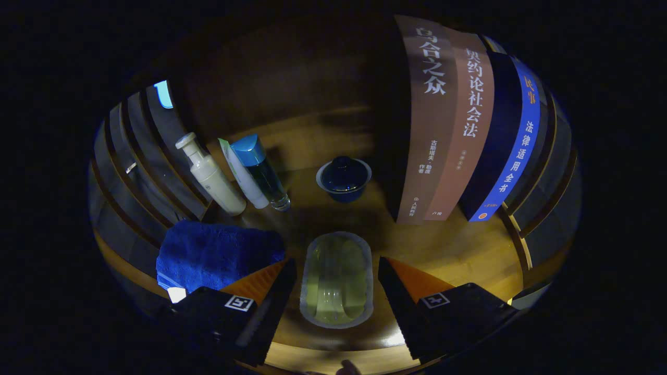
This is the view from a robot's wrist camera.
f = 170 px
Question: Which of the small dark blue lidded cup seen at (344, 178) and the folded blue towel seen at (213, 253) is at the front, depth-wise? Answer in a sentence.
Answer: Checking the small dark blue lidded cup seen at (344, 178) against the folded blue towel seen at (213, 253), the one with less depth is the folded blue towel.

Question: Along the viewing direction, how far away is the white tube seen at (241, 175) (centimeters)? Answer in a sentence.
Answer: The white tube seen at (241, 175) has a depth from the camera of 22.0 cm.

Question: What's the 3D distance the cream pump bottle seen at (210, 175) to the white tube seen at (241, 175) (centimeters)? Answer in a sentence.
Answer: The distance of the cream pump bottle seen at (210, 175) from the white tube seen at (241, 175) is about 5.5 cm.

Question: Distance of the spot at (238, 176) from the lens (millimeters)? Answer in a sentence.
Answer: Looking through the camera, the spot at (238, 176) is about 222 mm away.

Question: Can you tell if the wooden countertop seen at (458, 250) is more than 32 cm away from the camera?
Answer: no

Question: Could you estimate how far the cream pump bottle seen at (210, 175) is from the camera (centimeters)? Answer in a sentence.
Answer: From the lens, the cream pump bottle seen at (210, 175) is about 20.6 cm away.

